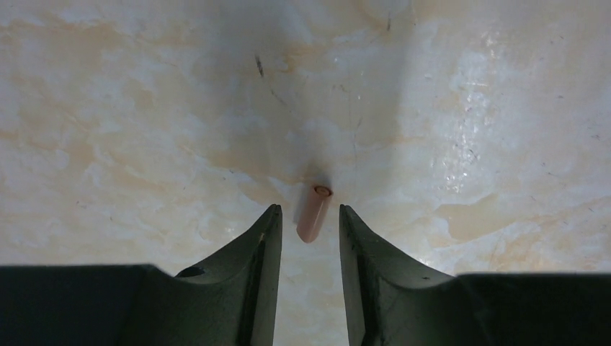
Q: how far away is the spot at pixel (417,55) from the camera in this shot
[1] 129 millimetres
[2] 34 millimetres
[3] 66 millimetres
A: 1
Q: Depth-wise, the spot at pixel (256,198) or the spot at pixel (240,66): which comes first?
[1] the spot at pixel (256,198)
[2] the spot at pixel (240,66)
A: 2
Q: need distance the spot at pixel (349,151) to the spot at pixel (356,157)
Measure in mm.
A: 5 millimetres
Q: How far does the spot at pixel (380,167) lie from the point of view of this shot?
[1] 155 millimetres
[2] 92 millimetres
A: 1
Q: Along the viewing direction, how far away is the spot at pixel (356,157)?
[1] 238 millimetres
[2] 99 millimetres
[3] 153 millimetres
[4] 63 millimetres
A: 3
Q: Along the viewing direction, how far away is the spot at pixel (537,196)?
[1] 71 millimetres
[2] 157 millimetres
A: 2
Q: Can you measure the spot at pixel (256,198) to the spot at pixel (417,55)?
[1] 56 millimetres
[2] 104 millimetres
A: 2
